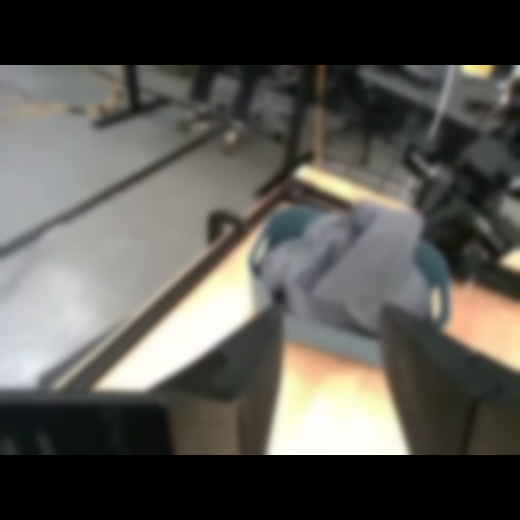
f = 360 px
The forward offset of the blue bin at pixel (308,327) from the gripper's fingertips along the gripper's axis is 33.1cm.
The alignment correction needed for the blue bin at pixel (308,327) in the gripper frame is 0.0cm left and 20.0cm down.
